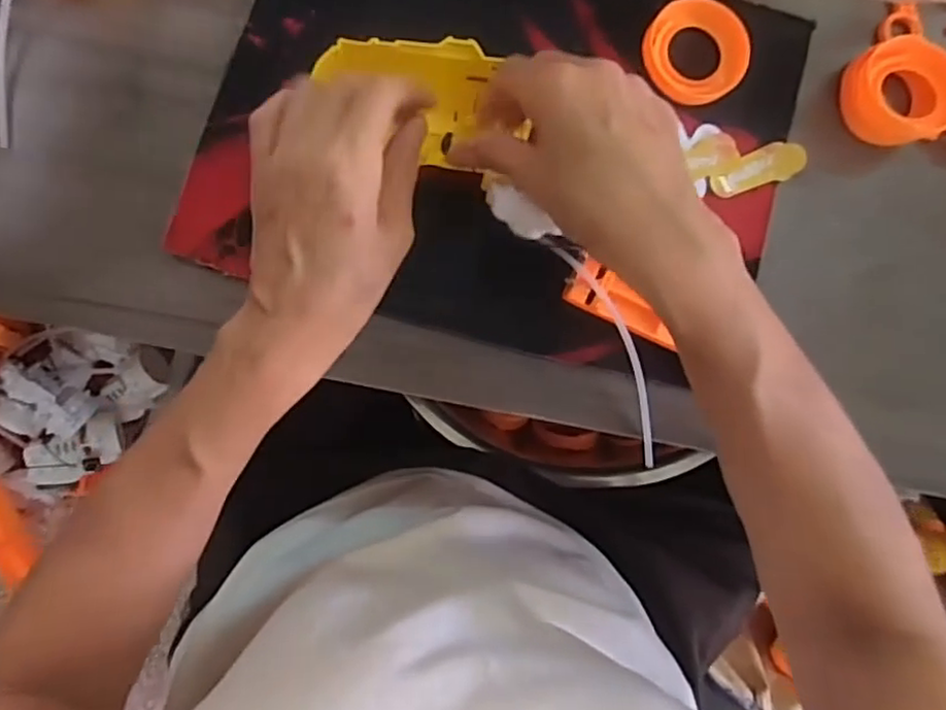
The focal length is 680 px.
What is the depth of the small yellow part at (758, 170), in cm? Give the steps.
Edges: (709, 183), (806, 154)
Actual size ≈ 5.7 cm
Apparent size = sqrt((806 - 709)^2 + (183 - 154)^2) = 101 px
Distance = focal length * actual size / apparent size = 680 * 5.7 / 101 = 38.4 cm
